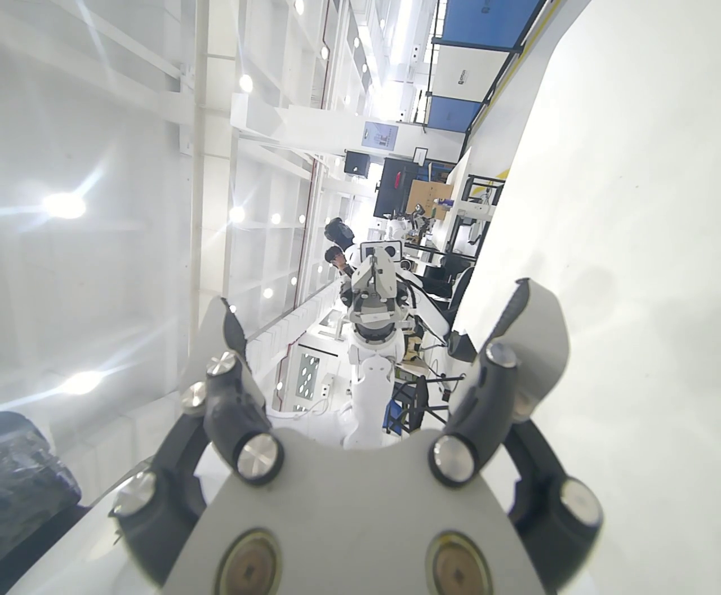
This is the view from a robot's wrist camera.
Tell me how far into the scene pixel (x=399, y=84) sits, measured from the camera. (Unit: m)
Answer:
About 5.1 m.
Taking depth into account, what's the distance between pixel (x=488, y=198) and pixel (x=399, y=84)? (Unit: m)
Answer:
About 4.0 m.
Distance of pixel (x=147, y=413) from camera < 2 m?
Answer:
No.
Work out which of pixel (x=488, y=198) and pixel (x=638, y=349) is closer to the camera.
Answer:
Pixel (x=638, y=349).
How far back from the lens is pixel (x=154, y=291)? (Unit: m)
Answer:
About 3.0 m.
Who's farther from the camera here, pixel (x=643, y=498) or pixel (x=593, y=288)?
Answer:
Pixel (x=593, y=288).
